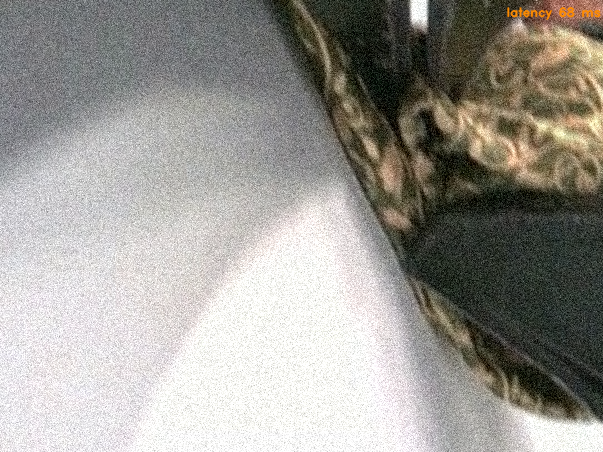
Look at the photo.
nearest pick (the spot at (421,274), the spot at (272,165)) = the spot at (272,165)
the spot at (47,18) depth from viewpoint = 6.8 cm
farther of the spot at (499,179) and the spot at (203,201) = the spot at (499,179)
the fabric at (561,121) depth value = 12.8 cm
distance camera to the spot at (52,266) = 5.9 cm
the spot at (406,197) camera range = 12.9 cm
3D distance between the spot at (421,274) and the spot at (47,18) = 7.9 cm
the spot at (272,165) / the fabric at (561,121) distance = 5.1 cm
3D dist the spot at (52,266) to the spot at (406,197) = 7.8 cm
